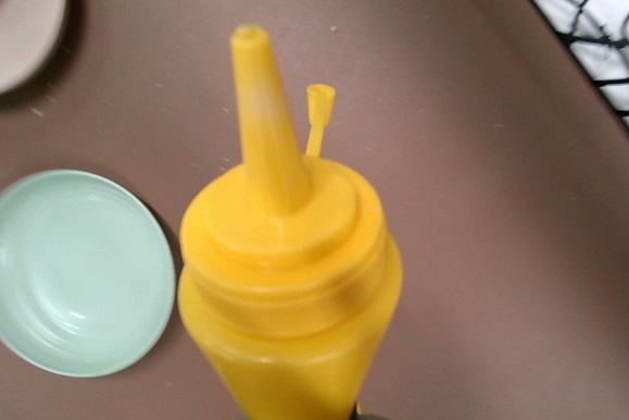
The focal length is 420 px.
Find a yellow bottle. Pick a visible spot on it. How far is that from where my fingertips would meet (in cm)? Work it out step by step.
Where the fingertips would meet: at (322, 398), depth ≈ 16.4 cm
Yellow bottle: at (289, 310), depth ≈ 8.2 cm
Ahead = object depth - fingertip depth = 8.2 - 16.4 = -8.2 cm
Right of the fingertips ≈ -0.1 cm
Down from the fingertips ≈ -4.7 cm
Straight-line distance = √(ahead² + right² + down²) = √((-8.2)² + (-0.1)² + (-4.7)²) = 9.5 cm
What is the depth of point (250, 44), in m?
0.080
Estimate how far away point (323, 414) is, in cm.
9.9
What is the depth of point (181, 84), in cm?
40.0
